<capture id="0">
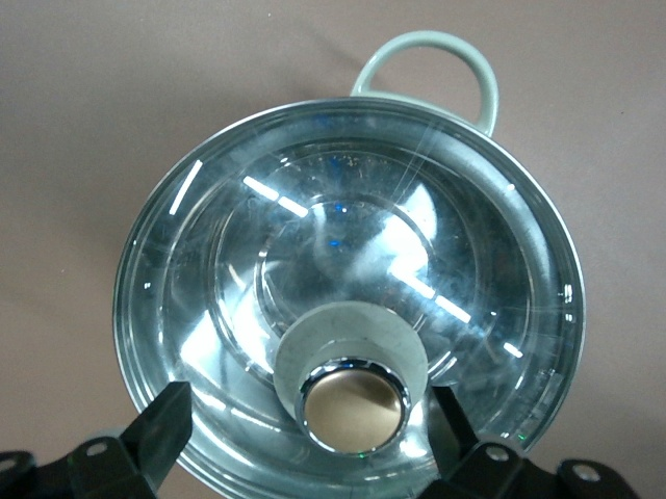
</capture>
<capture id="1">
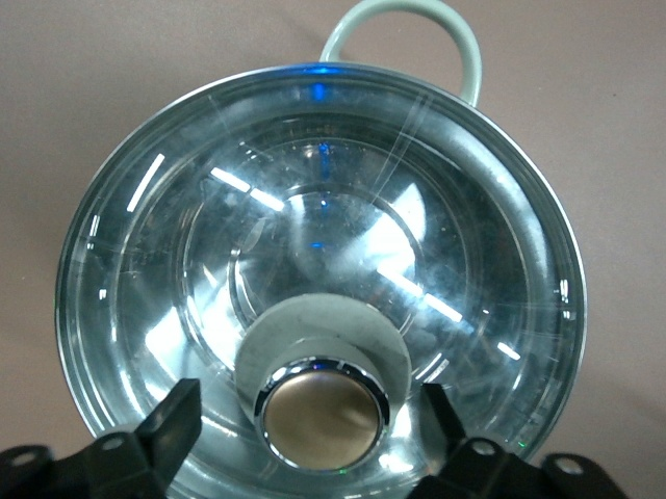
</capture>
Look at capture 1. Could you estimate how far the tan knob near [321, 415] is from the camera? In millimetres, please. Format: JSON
{"answer_mm": 127}
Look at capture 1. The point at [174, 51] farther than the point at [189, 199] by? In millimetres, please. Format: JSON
{"answer_mm": 83}
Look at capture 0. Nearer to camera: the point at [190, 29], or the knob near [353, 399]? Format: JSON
{"answer": "knob near [353, 399]"}
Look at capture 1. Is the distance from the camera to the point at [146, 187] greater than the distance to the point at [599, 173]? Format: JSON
{"answer": false}
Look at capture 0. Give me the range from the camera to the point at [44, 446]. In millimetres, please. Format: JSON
{"answer_mm": 385}
